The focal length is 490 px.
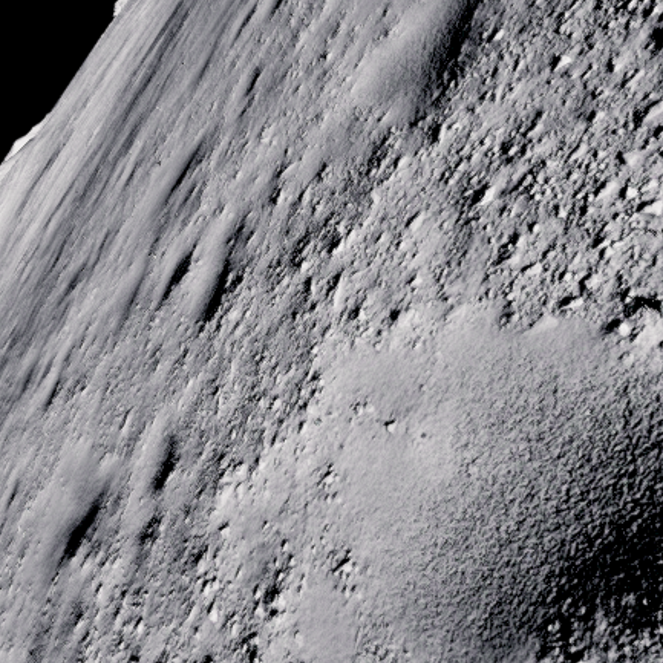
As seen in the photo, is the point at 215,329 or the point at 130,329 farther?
the point at 130,329

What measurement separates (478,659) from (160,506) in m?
2.29

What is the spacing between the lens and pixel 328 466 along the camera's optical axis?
7.34 ft

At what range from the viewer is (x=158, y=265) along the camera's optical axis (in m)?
5.19

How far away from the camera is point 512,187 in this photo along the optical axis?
6.94 feet

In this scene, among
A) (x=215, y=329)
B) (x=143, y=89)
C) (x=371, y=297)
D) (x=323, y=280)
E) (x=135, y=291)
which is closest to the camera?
(x=371, y=297)

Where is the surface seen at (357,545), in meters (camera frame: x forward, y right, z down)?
(1.97, 0.09, 0.85)

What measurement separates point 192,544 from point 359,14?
13.1ft

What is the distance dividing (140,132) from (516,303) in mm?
9701

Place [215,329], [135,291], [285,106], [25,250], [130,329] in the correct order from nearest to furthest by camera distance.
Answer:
1. [215,329]
2. [285,106]
3. [130,329]
4. [135,291]
5. [25,250]

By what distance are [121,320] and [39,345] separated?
428cm

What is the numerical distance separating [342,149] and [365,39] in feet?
3.38

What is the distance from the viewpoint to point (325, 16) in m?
4.41

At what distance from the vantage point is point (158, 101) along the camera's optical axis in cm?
943

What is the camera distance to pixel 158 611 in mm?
2723

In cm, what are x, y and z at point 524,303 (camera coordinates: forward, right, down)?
(187, 69, -10)

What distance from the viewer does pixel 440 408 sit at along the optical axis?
6.39ft

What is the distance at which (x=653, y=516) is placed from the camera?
1.38m

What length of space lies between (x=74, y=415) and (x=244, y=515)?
3796mm

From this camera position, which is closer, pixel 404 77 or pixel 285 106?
pixel 404 77

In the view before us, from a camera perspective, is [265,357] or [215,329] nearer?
[265,357]

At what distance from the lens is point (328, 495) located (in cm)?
217

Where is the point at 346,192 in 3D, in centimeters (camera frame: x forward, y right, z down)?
(300, 8, -85)
